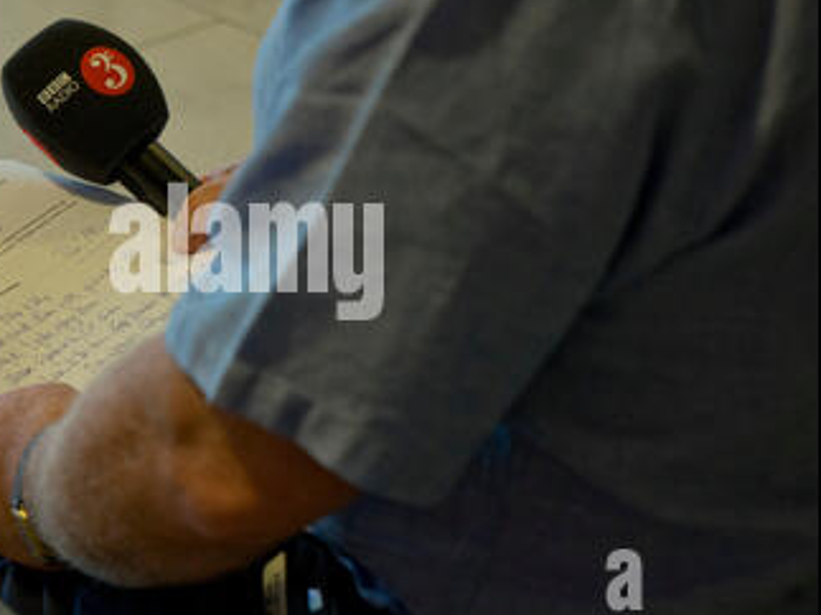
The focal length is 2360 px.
Query: Give an estimate of the distance between the microphone seen at x=95, y=110 and the wristwatch seen at x=26, y=514. Report lengths in feet. Leave out the unit.
Result: 1.3
Query: Compare the depth of the spot at x=486, y=52 and the wristwatch; which is closer to the camera?
Result: spot at x=486, y=52
Query: How far is the microphone seen at x=95, y=110 from where the picture was taken in feet? Leave out the unit.
Result: 5.4
Query: Looking at this photo, what's the depth of the spot at x=97, y=151 in feet? Leave out the unit.
Result: 5.4
Query: Please compute the straight-line distance between the spot at x=486, y=52 and the spot at x=779, y=486. Report lengths in feet. Leave out the unit.
Result: 0.9
Query: How far away does the spot at x=143, y=186 sit from the point where this was shot in feet? Leave out the unit.
Result: 5.6
Query: Give me the direct distance from the spot at x=97, y=151 to the spot at x=143, y=186. Report lengths in feet. Leave out the unit.
Result: 0.2
Query: Estimate the camera's range to the spot at x=779, y=486. Report lengths in feet. Leave out the unit.
Result: 3.9
